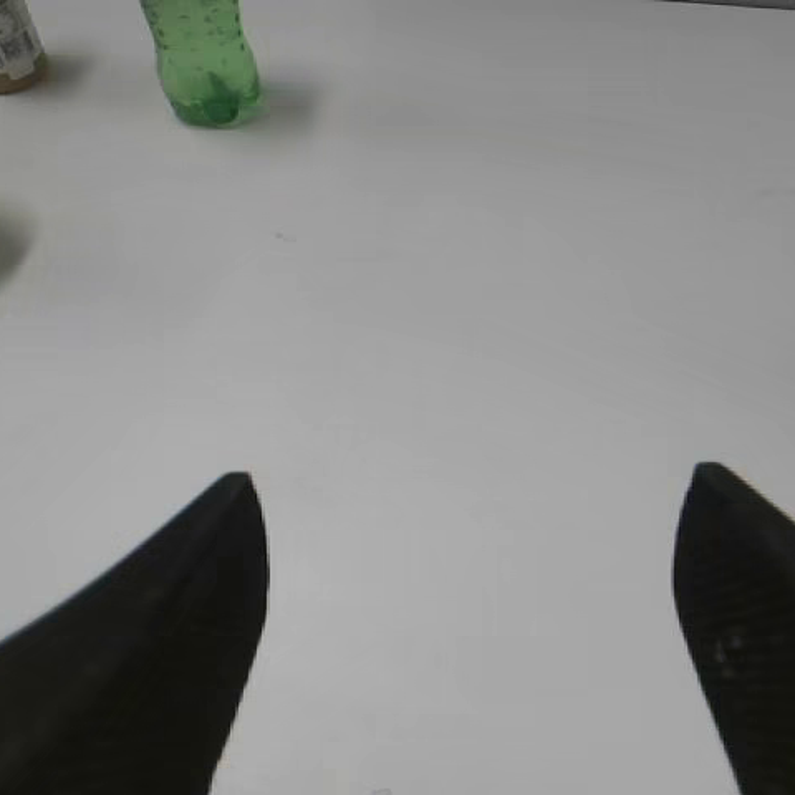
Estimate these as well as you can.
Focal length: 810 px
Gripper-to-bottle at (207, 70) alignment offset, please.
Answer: Left by 6.0 in, up by 1.3 in.
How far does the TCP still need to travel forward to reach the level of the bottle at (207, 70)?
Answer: 16.5 in.
